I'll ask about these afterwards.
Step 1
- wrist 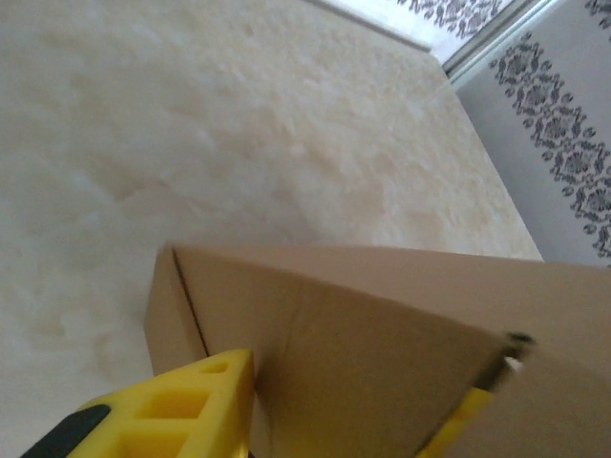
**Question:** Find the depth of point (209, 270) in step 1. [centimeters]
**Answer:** 12.4 centimetres

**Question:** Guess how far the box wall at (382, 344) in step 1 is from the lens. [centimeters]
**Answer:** 6.7 centimetres

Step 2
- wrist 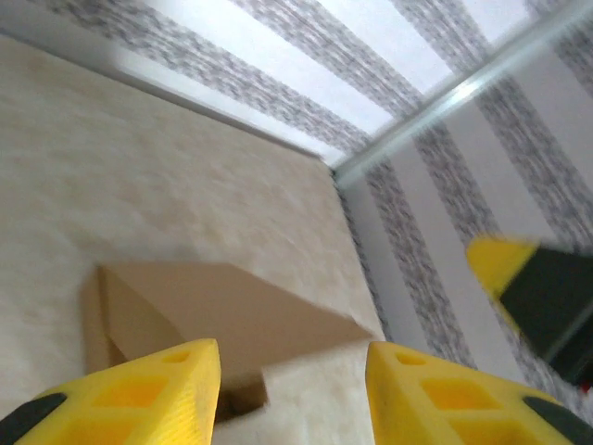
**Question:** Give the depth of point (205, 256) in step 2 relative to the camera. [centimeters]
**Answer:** 46.7 centimetres

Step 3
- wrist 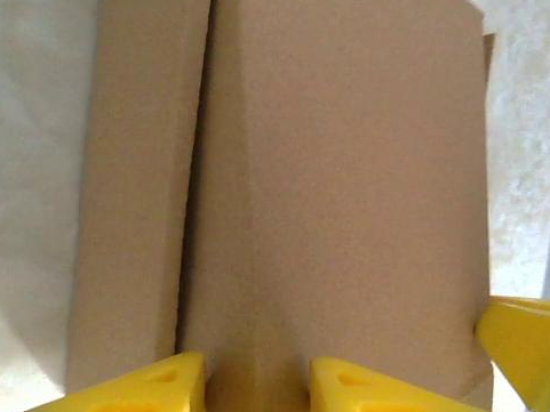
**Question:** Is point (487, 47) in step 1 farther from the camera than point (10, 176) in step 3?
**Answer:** yes

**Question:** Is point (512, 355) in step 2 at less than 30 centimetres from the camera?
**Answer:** no

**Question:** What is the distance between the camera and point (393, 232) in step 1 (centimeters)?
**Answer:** 33.1 centimetres

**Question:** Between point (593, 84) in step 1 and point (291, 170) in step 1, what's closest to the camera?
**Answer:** point (291, 170) in step 1

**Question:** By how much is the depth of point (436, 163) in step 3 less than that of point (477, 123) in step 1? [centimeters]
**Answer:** 45.8 centimetres

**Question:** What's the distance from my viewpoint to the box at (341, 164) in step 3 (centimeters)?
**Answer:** 12.6 centimetres

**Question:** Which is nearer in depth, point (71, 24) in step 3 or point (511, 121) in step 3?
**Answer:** point (71, 24) in step 3

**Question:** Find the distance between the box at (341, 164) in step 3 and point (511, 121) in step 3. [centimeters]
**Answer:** 29.8 centimetres

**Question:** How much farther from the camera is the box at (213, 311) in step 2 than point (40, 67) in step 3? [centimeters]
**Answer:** 13.9 centimetres

